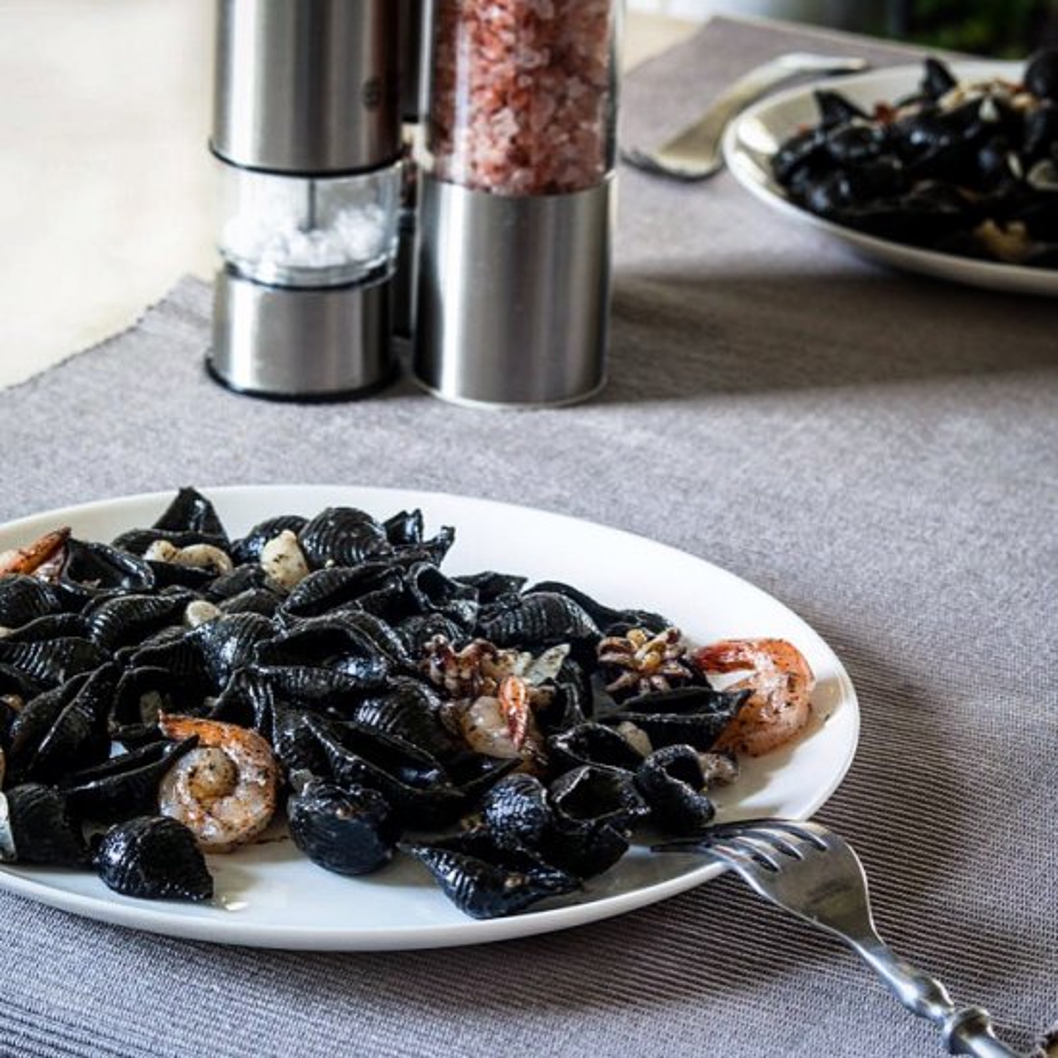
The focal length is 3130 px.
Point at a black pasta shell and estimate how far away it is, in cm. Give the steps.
Location: (489, 876)
Endpoints: (401, 847), (574, 889)
Apparent size = √((574 − 401)² + (889 − 847)²) = 178 px
Physical size ≈ 4.4 cm
Depth = focal length × physical size ÷ apparent size = 3130 × 4.4 ÷ 178 = 77.4 cm
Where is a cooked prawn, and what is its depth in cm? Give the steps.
Location: (220, 781)
Endpoints: (195, 718), (243, 843)
Apparent size = √((243 − 195)² + (843 − 718)²) = 134 px
Physical size ≈ 3.4 cm
Depth = focal length × physical size ÷ apparent size = 3130 × 3.4 ÷ 134 = 79.4 cm
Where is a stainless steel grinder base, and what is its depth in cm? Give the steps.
Location: (512, 295)
Endpoints: (508, 404), (516, 199)
Apparent size = √((516 − 508)² + (404 − 199)²) = 205 px
Physical size ≈ 7.6 cm
Depth = focal length × physical size ÷ apparent size = 3130 × 7.6 ÷ 205 = 116.0 cm
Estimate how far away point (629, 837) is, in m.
0.793
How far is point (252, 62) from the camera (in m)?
1.104
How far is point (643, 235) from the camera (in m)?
1.372
